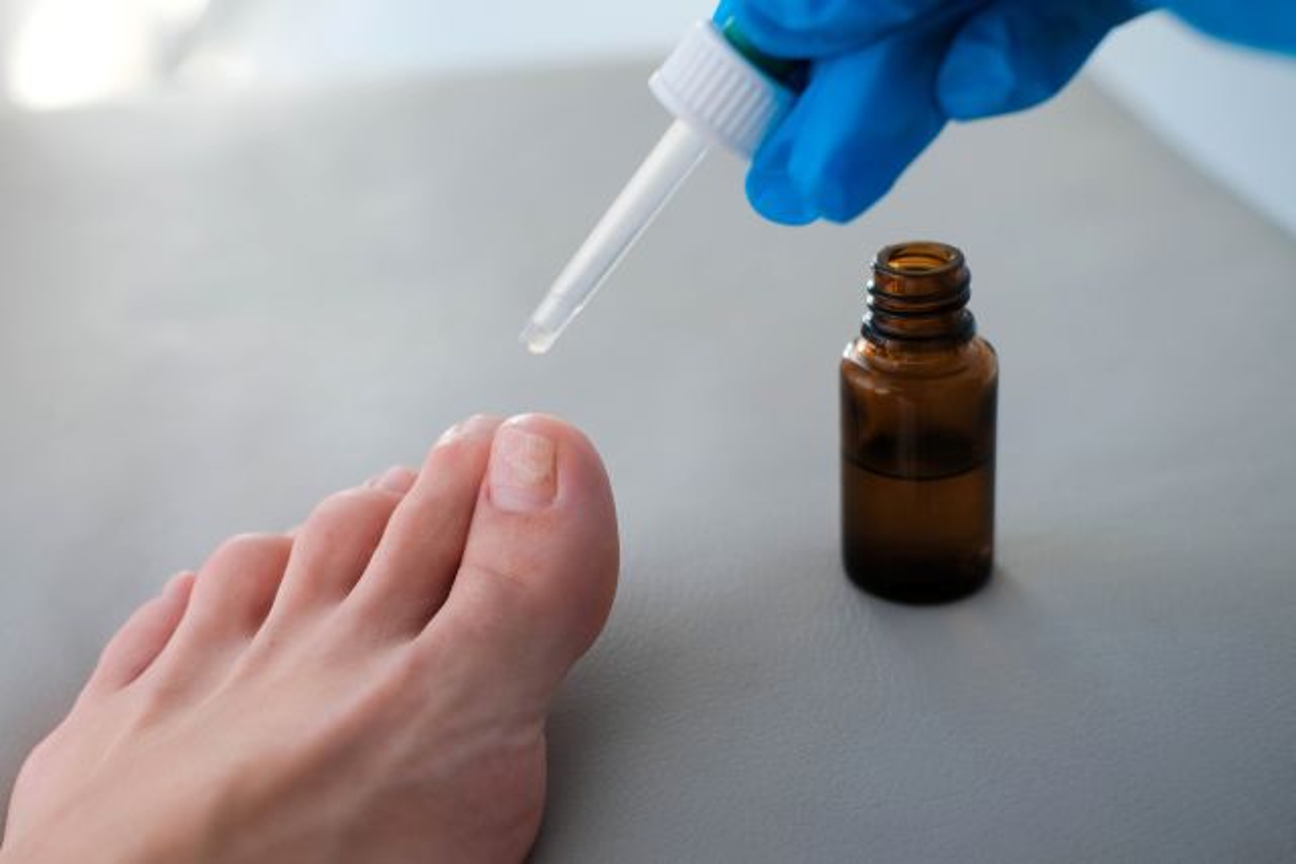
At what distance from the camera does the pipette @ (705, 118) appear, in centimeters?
I'd estimate 37.1 centimeters.

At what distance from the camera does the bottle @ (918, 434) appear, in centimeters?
I'd estimate 40.4 centimeters.

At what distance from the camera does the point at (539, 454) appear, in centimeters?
I'd estimate 41.9 centimeters.

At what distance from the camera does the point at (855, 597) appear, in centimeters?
I'd estimate 41.9 centimeters.

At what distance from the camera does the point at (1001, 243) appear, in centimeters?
I'd estimate 53.9 centimeters.

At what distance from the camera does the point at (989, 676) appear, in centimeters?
I'd estimate 39.8 centimeters.

